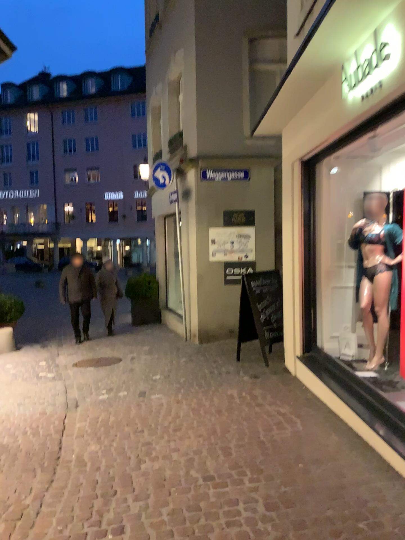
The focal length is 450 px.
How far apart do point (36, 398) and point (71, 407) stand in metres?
0.57

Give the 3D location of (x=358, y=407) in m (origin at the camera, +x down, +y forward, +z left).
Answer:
(1.15, 3.58, -1.26)

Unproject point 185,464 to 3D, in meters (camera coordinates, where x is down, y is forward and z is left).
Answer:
(1.38, 3.09, 0.11)

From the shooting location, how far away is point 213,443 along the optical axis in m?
3.43

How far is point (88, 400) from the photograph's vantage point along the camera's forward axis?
185 inches

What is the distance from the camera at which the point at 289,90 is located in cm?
413

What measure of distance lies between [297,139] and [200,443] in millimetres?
3176

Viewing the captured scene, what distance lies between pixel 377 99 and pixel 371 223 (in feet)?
5.76

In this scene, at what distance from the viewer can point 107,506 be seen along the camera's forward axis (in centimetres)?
260

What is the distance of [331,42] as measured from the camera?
122 inches

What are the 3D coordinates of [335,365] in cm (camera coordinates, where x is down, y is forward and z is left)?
(99, 438, -131)

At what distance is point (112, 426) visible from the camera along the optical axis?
3.93 meters

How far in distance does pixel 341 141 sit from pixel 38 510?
355 cm

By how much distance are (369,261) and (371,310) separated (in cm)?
49

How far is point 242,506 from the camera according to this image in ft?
8.23

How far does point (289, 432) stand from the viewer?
354 cm

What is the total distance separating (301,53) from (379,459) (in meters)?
2.92

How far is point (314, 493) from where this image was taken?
8.52 feet
